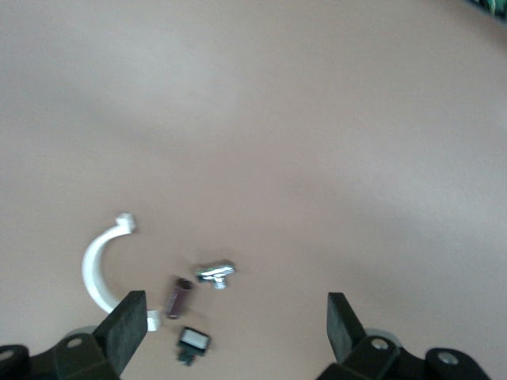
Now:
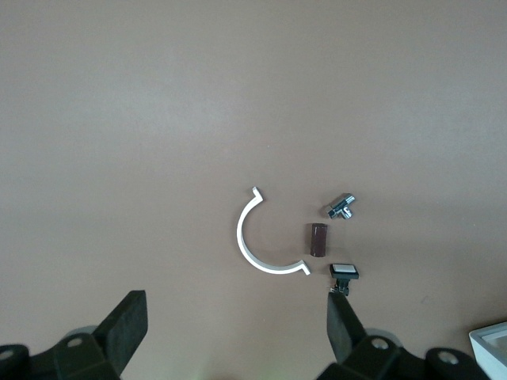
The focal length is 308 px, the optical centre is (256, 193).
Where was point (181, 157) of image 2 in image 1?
[55, 145]
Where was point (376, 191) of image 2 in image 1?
[262, 271]
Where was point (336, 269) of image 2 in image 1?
[185, 337]
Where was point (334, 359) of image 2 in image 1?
on the gripper
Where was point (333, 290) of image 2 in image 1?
[178, 353]
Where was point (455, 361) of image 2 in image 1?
on the gripper
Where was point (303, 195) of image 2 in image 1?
[180, 243]
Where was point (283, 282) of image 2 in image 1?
hidden
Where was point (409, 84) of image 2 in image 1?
[344, 170]
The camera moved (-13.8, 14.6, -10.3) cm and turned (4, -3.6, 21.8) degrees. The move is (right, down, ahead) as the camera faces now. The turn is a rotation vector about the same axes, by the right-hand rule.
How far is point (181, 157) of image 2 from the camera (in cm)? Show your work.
Same point in image 1: (55, 145)
Lens distortion: small
With the camera's turn undone = (55, 145) rotated by (-4, 3.6, -21.8) degrees = (82, 239)
Parallax in x = 82 - 181 = -99 px
Pixels from centre = 82 - 256 = -174 px
Depth = (focal length · move right - pixels from centre · move ahead) / parallax = (308 · (-13.8) - (-174) · (-10.3)) / (-99) = (-4250.4 - 1792.2) / (-99) = -6042.6 / (-99) = 61.0 cm
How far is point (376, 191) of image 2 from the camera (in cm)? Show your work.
Same point in image 1: (262, 271)
Lens distortion: small
With the camera's turn undone = (262, 271) rotated by (-4, 3.6, -21.8) degrees = (315, 283)
Parallax in y = 283 - 191 = 92 px
Pixels from centre = 283 - 193 = 90 px
Depth = (focal length · move down - pixels from centre · move ahead) / parallax = (308 · 14.6 - 90 · (-10.3)) / 92 = (4496.8 - (-927)) / 92 = 5423.8 / 92 = 59.0 cm
